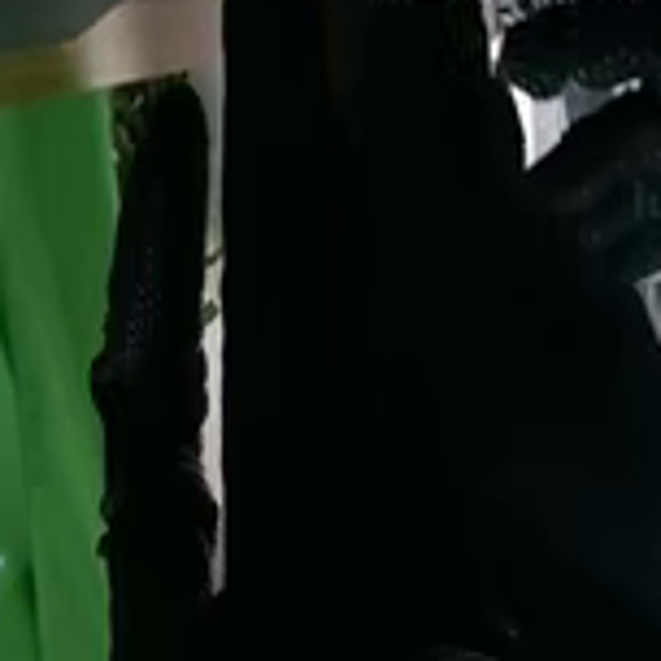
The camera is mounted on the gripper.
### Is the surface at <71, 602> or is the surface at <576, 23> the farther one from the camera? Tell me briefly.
That's the surface at <71, 602>.

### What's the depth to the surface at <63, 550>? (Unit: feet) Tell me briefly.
The surface at <63, 550> sits about 4.3 feet away.

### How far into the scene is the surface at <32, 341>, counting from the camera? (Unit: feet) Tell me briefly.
Somewhere near 4.0 feet.

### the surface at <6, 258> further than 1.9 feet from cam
Yes

